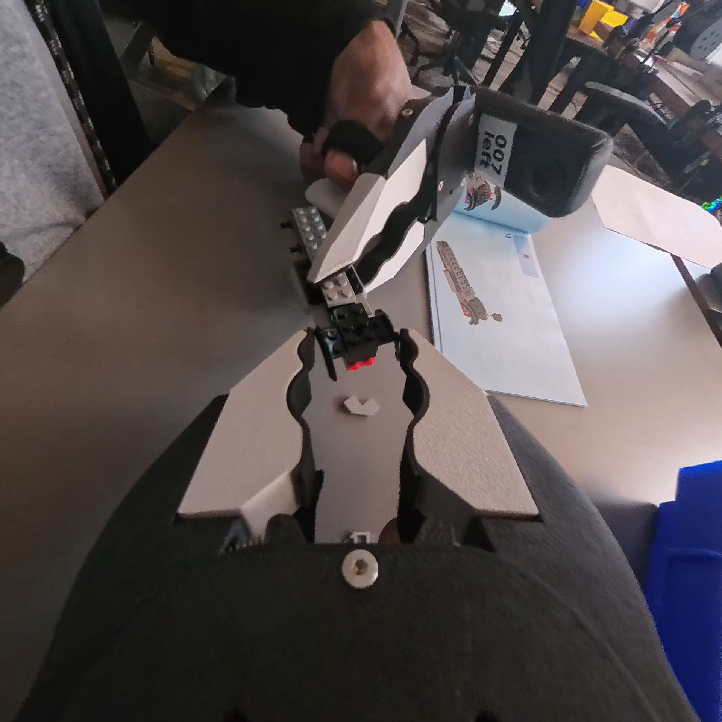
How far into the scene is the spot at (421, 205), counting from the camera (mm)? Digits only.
213

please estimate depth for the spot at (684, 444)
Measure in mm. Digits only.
244

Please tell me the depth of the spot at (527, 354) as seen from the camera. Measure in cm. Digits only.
24.2

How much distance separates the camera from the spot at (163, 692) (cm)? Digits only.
3.8

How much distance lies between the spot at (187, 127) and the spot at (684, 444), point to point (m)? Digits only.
0.491

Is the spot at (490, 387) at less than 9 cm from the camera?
No

